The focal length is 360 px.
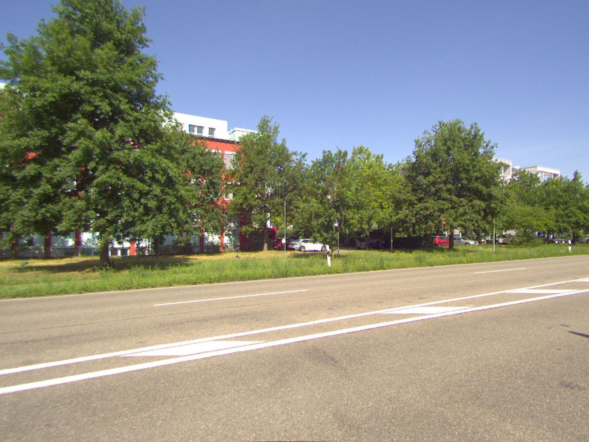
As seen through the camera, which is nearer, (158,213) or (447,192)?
(158,213)

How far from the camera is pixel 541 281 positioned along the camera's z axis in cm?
1005

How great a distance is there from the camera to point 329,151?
26429mm

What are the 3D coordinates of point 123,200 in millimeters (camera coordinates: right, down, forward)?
(-7297, -846, 15385)

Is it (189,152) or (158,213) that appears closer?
(158,213)

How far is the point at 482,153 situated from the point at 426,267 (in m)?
23.0

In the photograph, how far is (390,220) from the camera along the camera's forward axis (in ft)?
116

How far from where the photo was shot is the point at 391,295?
7.93 meters

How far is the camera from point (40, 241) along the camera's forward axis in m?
34.2

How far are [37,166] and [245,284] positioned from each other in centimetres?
1125

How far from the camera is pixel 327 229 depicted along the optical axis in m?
25.6

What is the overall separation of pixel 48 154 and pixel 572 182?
59808 millimetres

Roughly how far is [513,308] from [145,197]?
14321 millimetres

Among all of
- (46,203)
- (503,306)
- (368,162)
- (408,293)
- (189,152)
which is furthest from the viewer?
(368,162)

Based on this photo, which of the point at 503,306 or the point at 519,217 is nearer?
the point at 503,306

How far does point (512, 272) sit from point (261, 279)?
8745mm

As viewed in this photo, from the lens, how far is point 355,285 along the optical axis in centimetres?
972

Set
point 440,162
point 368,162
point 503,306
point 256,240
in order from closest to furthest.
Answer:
point 503,306
point 440,162
point 256,240
point 368,162

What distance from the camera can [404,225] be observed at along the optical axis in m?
36.8

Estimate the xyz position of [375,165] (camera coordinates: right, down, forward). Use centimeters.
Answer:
(998, -657, 4486)

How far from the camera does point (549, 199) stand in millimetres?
53030

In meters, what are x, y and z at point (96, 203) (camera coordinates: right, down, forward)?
(-8.90, -0.76, 16.17)

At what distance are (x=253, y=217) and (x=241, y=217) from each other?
10875 mm
